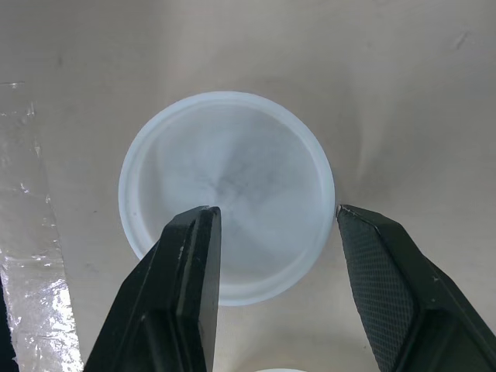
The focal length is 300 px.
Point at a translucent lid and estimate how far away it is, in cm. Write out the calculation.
Location: (224, 194)
Edges: (135, 138), (322, 246)
Span in the image = √((322 − 135)² + (246 − 138)²) = 216 px
Actual span ≈ 7.3 cm
Distance = focal length × actual span / span in the image = 300 × 7.3 / 216 = 10.1 cm
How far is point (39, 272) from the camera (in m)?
0.116
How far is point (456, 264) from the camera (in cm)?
10.3
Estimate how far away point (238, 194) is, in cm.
10.8
